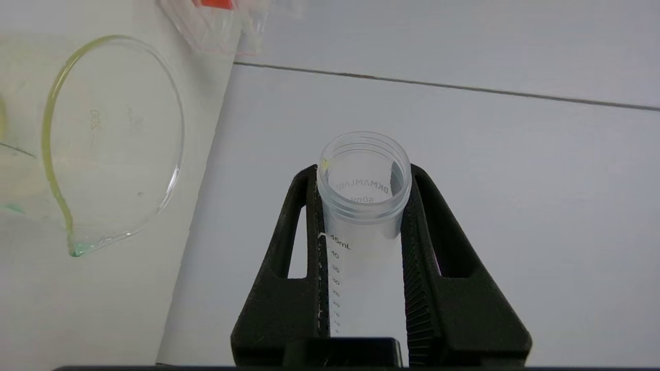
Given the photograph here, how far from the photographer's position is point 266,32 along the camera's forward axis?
0.48m

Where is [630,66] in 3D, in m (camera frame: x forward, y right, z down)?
(0.433, 0.387, -0.160)

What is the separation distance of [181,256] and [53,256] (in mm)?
174

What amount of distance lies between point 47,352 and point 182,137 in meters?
0.21

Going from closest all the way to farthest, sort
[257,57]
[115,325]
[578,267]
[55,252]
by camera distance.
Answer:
[55,252], [115,325], [578,267], [257,57]

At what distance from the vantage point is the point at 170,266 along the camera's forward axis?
36.9 centimetres

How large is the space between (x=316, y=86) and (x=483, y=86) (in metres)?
0.22

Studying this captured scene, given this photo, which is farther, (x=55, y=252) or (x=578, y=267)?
(x=578, y=267)

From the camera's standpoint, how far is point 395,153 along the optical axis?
6.45 inches

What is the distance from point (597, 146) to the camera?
413 mm

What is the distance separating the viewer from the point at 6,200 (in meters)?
0.19

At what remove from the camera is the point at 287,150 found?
43.9 centimetres

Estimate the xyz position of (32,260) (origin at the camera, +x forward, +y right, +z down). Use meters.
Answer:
(0.207, -0.187, 0.044)

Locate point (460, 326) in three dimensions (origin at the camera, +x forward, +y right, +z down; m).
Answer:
(0.095, 0.037, 0.039)

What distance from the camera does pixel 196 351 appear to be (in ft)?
1.27

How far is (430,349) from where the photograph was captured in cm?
10.0

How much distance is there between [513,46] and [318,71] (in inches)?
10.44

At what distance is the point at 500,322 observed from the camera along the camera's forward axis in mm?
96

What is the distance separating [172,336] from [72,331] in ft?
0.53

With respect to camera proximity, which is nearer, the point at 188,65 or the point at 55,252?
the point at 55,252

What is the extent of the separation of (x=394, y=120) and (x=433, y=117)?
0.05m

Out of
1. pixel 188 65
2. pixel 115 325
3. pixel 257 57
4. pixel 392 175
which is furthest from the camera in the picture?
pixel 257 57
